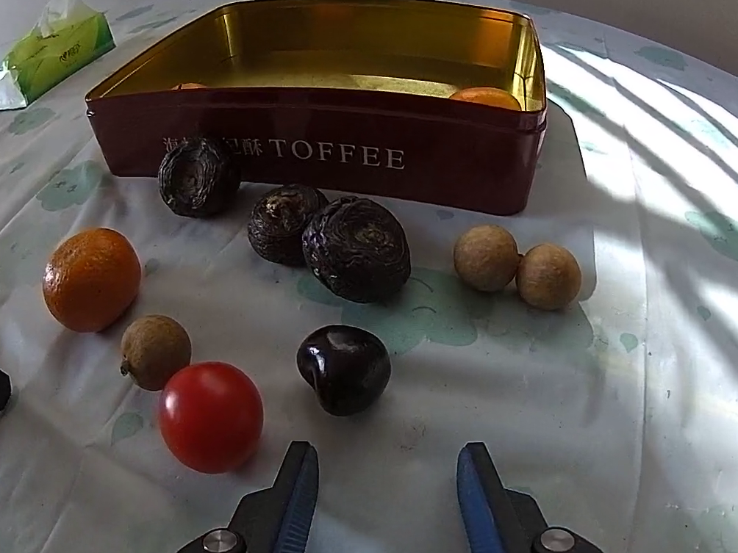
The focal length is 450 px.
1. If the tan fruit @ <153, 346> and the small dark fruit @ <342, 362> swapped places, on which side of the small dark fruit @ <342, 362> would the tan fruit @ <153, 346> then be in the image, right or left?
Right
2. To reach the tan fruit @ <153, 346> starting at the small dark fruit @ <342, 362>, which would be the wrong way to move in the image, right or left?
Right
3. Say someone nudges the tomato @ <211, 409> straight toward the middle of the picture. Would it slide right or left?
Right
4. Suppose the tomato @ <211, 409> gets flicked horizontally so it crosses the whole picture before leaving. Does it go left or right?
Right
